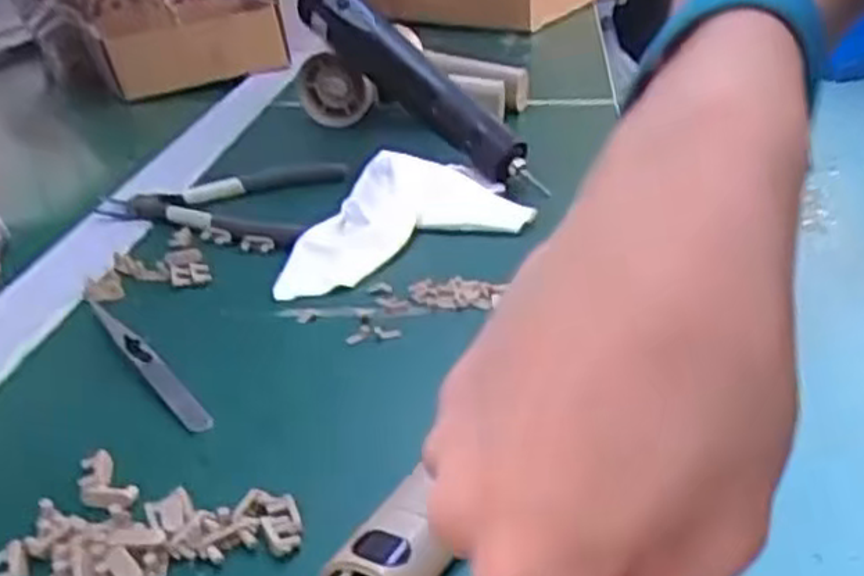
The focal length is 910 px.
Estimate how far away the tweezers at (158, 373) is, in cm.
41.9
